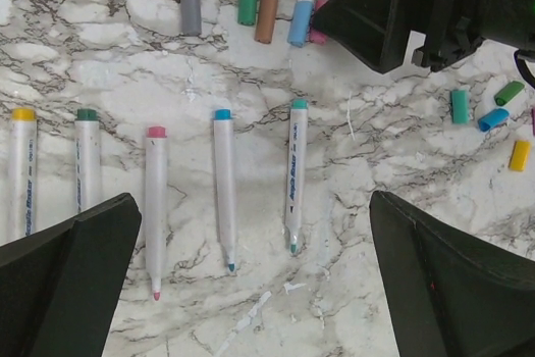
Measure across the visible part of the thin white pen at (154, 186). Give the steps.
Physical span ≈ 10.9 cm
Edge pixels: (153, 296), (156, 126)
Apparent span = √((156 − 153)² + (296 − 126)²) = 170 px
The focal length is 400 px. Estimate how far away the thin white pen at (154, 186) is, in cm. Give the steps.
Distance from the camera = focal length × physical span ÷ apparent span = 400 × 10.9 ÷ 170 = 25.6 cm
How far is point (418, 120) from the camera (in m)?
0.348
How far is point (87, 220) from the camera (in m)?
0.110
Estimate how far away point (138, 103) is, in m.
0.250
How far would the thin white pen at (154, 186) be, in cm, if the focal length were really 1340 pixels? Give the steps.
Distance from the camera = focal length × physical span ÷ apparent span = 1340 × 10.9 ÷ 170 = 85.9 cm
